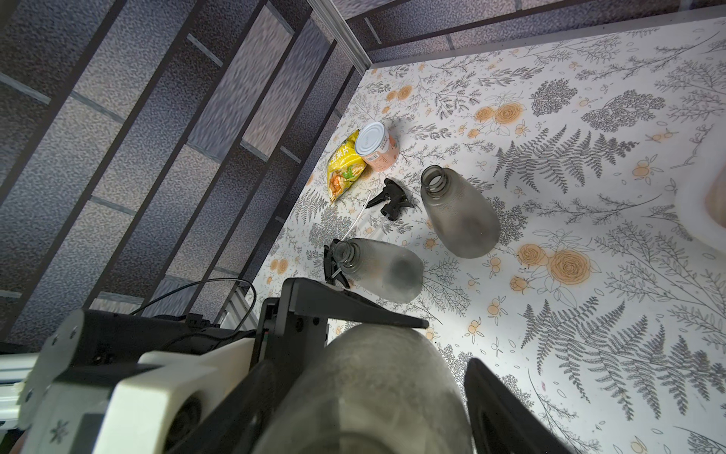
Could you tell me the width of the can seen at 376,147?
9.6 cm
How far does the bottle seen at 462,215 lie from the point of view of this shot?
29.6 cm
